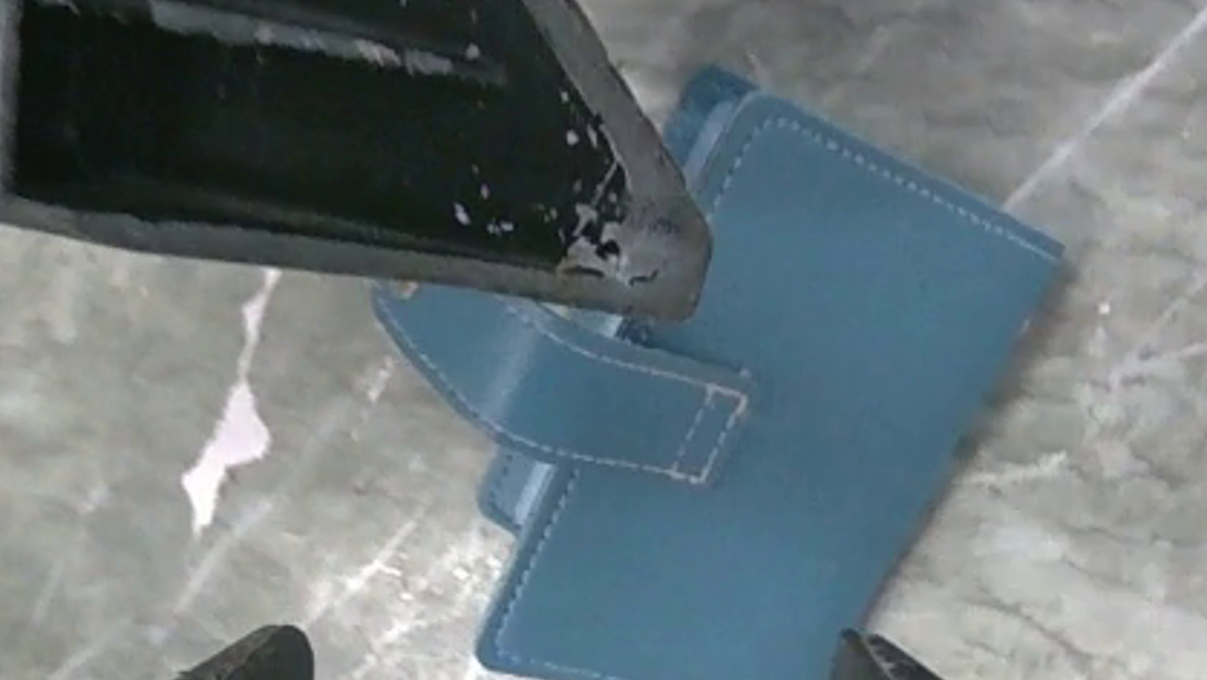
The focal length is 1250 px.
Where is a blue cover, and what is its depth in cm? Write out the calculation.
Position in the image: (715, 476)
Edges: (512, 672), (804, 113)
Apparent span = √((804 − 512)² + (672 − 113)²) = 631 px
Real span ≈ 10.4 cm
Depth = focal length × real span ÷ apparent span = 1250 × 10.4 ÷ 631 = 20.6 cm
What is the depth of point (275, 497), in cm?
29.4
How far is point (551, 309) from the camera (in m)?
0.18
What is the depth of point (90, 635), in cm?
31.7
